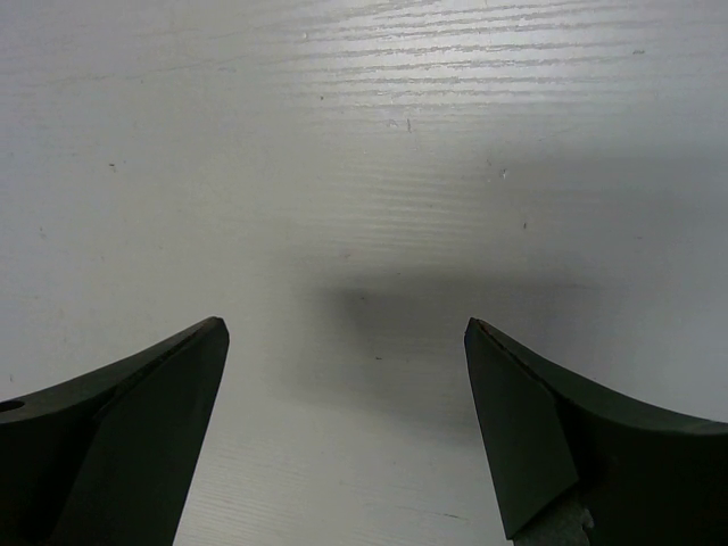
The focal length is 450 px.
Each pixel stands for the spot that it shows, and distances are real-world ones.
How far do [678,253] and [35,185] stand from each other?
12.13 inches

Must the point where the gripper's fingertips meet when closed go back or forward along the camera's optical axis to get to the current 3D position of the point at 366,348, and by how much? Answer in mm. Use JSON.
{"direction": "forward", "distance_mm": 66}

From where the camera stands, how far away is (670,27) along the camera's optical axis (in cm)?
14.3

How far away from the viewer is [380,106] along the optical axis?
0.579 ft

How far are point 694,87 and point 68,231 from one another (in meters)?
0.293

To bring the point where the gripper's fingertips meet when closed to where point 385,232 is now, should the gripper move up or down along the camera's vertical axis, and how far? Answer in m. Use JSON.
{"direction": "up", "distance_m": 0.037}

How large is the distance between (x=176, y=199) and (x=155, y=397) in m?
0.143

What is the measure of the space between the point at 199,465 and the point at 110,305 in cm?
11.3

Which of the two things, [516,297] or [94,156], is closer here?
[516,297]

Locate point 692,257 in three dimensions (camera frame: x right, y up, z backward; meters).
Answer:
(0.121, 0.008, -0.163)

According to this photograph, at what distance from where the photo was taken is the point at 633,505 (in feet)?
0.201

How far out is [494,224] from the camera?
17.9 cm

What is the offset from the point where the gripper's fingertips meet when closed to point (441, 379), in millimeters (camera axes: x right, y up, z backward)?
(43, -30, -60)

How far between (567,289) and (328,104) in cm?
12.3

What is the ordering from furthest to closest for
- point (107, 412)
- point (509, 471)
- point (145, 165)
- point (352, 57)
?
point (145, 165)
point (352, 57)
point (509, 471)
point (107, 412)

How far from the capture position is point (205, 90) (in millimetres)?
195

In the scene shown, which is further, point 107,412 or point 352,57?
point 352,57

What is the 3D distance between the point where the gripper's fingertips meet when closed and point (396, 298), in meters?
0.057

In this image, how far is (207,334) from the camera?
0.131m

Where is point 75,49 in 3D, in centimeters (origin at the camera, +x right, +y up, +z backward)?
(-13.5, 10.8, -20.6)

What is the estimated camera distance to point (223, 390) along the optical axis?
250 mm

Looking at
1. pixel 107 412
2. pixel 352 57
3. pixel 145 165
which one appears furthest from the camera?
pixel 145 165

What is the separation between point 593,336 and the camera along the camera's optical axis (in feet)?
0.599

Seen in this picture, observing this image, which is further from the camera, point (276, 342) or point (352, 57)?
point (276, 342)

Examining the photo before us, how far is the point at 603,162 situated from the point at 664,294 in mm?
57

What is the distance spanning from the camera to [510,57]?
0.520ft

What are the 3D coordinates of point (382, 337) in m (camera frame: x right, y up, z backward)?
(0.009, -0.027, -0.210)
